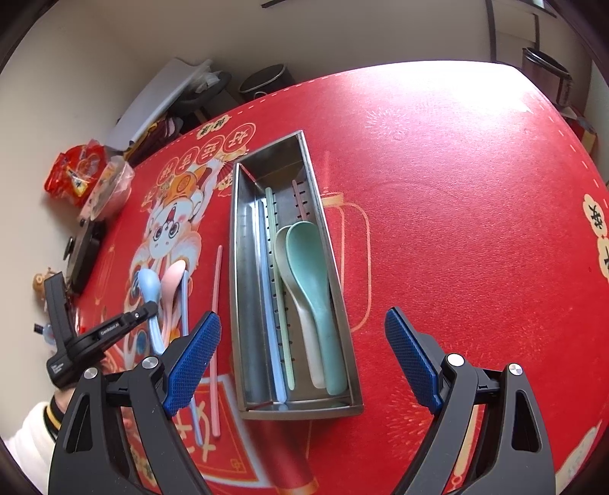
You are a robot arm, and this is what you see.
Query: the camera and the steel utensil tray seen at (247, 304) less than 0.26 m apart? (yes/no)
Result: yes
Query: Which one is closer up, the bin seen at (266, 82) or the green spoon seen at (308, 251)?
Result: green spoon
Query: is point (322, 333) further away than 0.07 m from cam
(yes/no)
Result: yes
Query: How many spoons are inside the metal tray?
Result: There are two spoons inside the metal tray.
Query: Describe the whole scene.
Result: A long metal tray holding spoons and chopsticks sits on a table with a red, cartoon-printed covering. More spoons and chopsticks lie to the left of the tray, where another black gripper is reaching in. Packaging and other items are at the left edge, and dark bins stand in the background.
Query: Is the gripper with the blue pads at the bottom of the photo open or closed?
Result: It is open.
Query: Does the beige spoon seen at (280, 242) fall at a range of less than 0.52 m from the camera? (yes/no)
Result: yes
